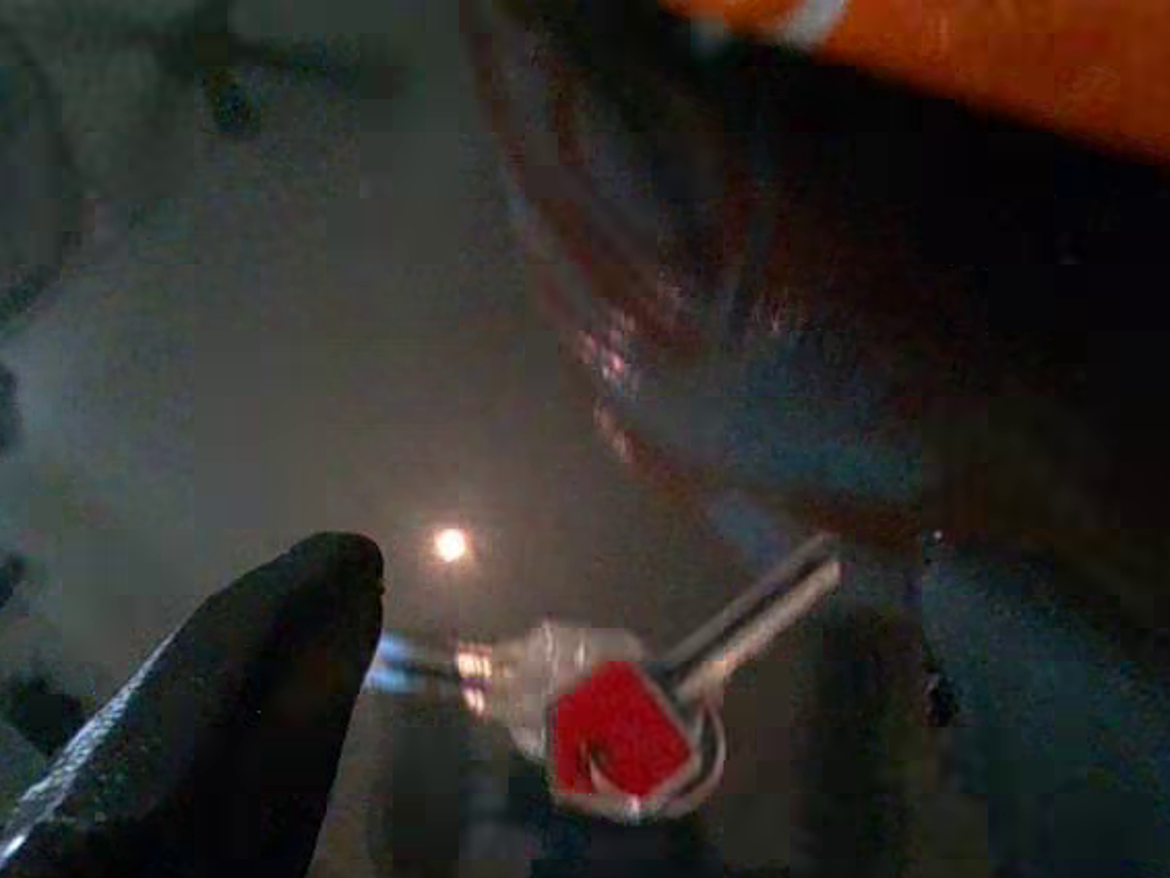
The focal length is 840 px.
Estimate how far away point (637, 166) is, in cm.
17.6
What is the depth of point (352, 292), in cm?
17.2
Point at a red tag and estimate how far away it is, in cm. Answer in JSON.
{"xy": [617, 724], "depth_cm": 11.6}
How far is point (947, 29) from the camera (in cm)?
11.8
